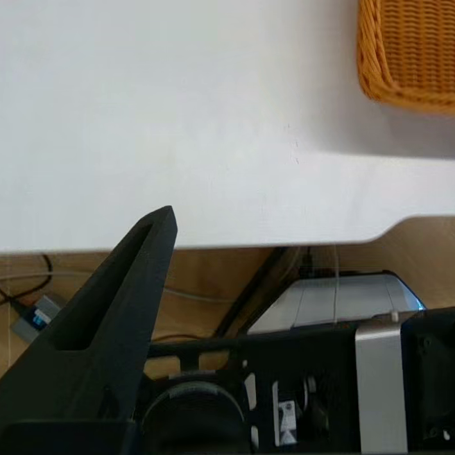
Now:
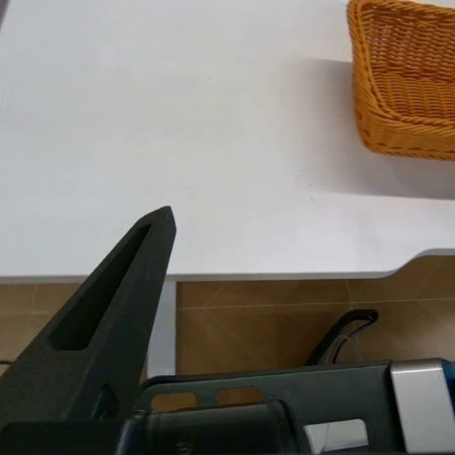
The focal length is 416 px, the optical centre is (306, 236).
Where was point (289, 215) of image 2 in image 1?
[272, 178]
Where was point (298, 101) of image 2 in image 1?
[291, 24]
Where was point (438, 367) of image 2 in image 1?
[397, 331]
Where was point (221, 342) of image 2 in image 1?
hidden
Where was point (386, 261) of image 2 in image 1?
[369, 228]
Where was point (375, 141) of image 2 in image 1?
[375, 91]
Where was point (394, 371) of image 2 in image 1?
[358, 336]
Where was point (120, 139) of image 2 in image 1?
[79, 80]
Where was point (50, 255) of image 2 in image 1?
[20, 228]
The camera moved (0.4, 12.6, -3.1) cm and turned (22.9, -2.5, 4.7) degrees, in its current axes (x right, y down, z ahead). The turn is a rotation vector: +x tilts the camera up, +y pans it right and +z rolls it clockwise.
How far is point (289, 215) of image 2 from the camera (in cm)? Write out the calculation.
In image 1: (272, 178)
Lens distortion: small
Without the rotation = (272, 178) rotated by (-22.9, 2.5, -4.7) degrees = (292, 349)
Parallax in y = 349 - 215 = 134 px
Pixels from centre = 349 - 236 = 113 px
Depth = (focal length · move down - pixels from centre · move ahead) / parallax = (416 · 12.6 - 113 · (-3.1)) / 134 = (5241.6 - (-350.3)) / 134 = 5591.9 / 134 = 41.7 cm
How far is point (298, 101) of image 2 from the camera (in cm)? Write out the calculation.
In image 1: (291, 24)
Lens distortion: small
Without the rotation = (291, 24) rotated by (-22.9, 2.5, -4.7) degrees = (301, 207)
Parallax in y = 207 - 101 = 106 px
Pixels from centre = 207 - 236 = -29 px
Depth = (focal length · move down - pixels from centre · move ahead) / parallax = (416 · 12.6 - (-29) · (-3.1)) / 106 = (5241.6 - 89.9) / 106 = 5151.7 / 106 = 48.6 cm
